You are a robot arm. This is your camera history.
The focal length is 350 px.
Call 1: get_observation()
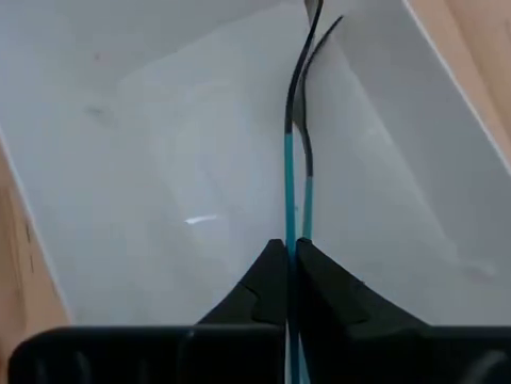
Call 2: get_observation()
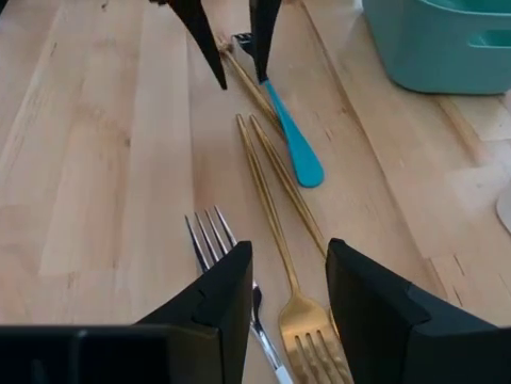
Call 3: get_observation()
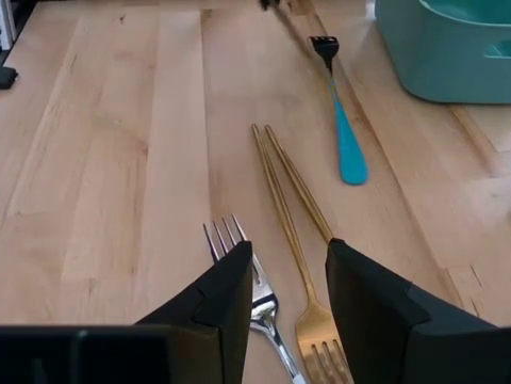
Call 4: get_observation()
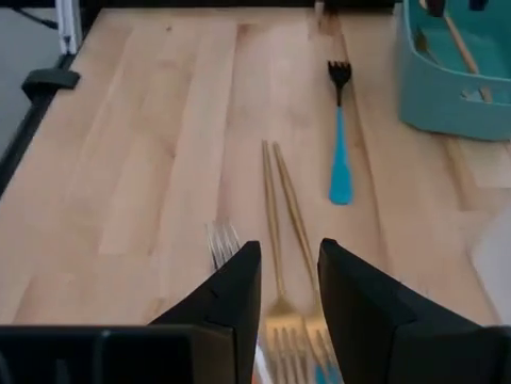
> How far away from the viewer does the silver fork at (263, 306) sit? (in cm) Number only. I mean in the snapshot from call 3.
19.4
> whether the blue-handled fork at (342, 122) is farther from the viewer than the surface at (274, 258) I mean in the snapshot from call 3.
yes
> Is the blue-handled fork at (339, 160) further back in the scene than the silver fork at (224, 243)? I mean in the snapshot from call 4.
yes
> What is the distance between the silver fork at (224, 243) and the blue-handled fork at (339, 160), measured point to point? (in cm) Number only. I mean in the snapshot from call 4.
13.4
